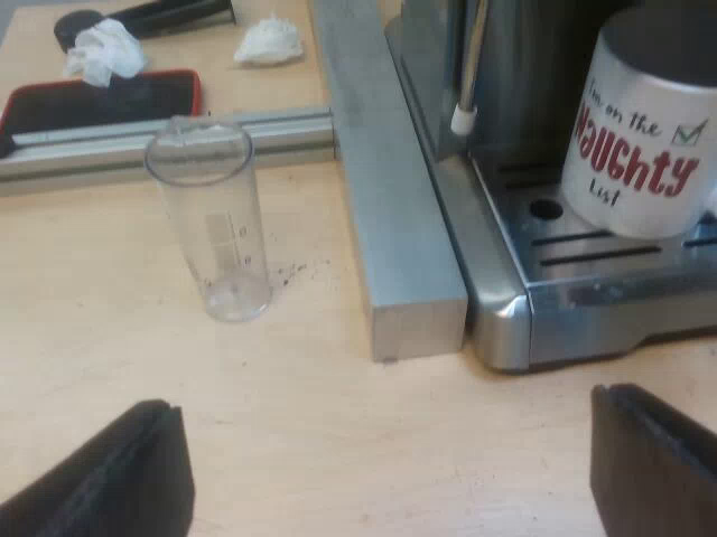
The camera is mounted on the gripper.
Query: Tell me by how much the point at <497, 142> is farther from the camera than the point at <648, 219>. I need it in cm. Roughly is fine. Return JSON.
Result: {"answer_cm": 6}
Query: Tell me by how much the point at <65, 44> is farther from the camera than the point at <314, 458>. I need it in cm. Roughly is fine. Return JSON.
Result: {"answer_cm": 24}
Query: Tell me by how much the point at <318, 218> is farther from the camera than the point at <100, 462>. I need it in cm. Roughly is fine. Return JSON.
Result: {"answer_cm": 36}
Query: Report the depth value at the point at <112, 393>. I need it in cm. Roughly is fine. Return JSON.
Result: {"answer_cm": 36}
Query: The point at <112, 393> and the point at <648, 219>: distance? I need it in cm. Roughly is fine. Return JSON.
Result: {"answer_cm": 29}
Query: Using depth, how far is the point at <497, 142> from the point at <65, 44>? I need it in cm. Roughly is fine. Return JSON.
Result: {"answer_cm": 39}
